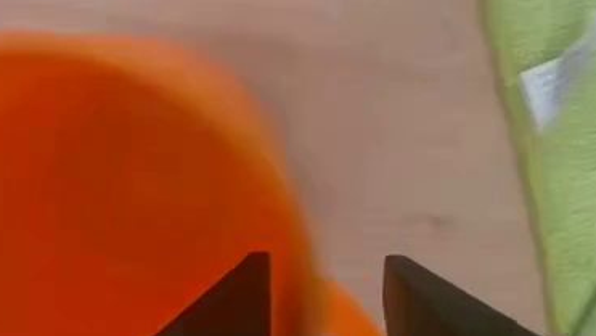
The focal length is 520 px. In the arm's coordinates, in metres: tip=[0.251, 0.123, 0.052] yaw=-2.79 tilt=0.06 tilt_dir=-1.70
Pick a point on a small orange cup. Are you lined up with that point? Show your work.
Small orange cup: pixel (13, 218)
Spot straight below the gripper: (312, 182)
Error right in the image ≈ -0.083 m
Error up in the image ≈ 0.000 m
Image right, in the arm's axes = (cos(yaw), sin(yaw)) = (cos(-2.79), sin(-2.79)) = (-0.939, -0.344)
Image up, in the arm's axes = (-sin(yaw), cos(yaw)) = (0.344, -0.939)
Move = error right × image right + error up × image up = -0.083 × (-0.939, -0.344) + 0.000 × (0.344, -0.939) = (0.078, 0.029) m
Goal = tip + move = (0.251, 0.123) + (0.078, 0.029) = (0.329, 0.152) m
Distance to move = √(0.078² + 0.029²) = 0.083 m
Lined up (within 0.02 m)? 0.083 ≥ 0.02, so no
